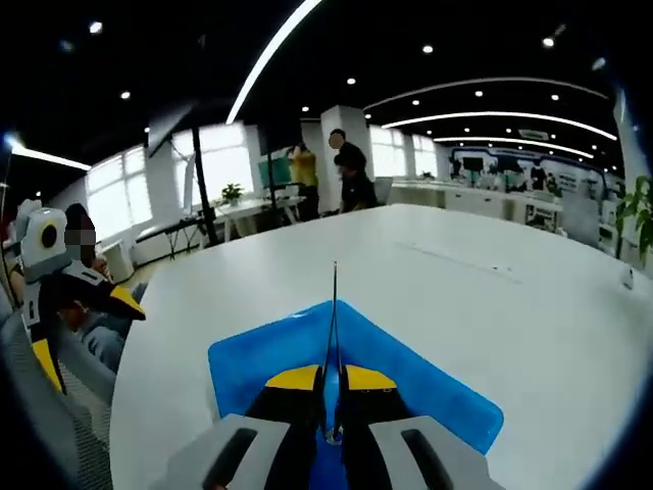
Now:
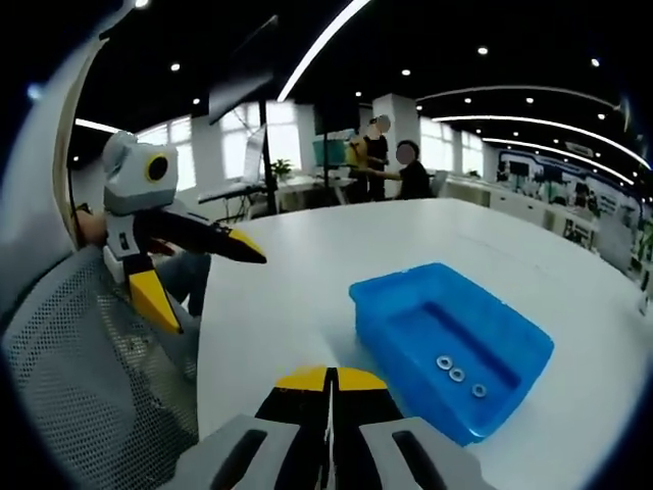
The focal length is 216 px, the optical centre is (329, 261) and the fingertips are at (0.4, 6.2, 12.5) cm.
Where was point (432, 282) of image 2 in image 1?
[331, 324]
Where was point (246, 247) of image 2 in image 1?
[125, 305]
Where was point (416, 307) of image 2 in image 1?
[312, 356]
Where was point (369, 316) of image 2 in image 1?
[227, 382]
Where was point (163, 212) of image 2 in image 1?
[63, 274]
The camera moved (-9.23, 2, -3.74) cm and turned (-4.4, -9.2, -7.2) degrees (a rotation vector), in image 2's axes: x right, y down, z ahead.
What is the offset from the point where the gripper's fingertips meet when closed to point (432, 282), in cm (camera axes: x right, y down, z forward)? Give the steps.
Match in image 1: (331, 324)
Lens distortion: too large to triangulate
Depth ≈ 22.9 cm
Right of the camera ≈ 11.9 cm
Down from the camera ≈ 2.4 cm
Offset = (right, down, depth) - fingertips = (11.9, 2.4, 22.9) - (0.4, 6.2, 12.5) = (11.5, -3.8, 10.4) cm
Would closing now pinch that exact spot? no
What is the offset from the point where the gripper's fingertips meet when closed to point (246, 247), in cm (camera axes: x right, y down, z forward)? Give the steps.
Match in image 1: (125, 305)
Lens distortion: too large to triangulate
Depth ≈ 20.6 cm
Right of the camera ≈ -8.4 cm
Down from the camera ≈ -1.4 cm
Offset = (right, down, depth) - fingertips = (-8.4, -1.4, 20.6) - (0.4, 6.2, 12.5) = (-8.8, -7.6, 8.1) cm
Would closing now pinch that exact spot? no
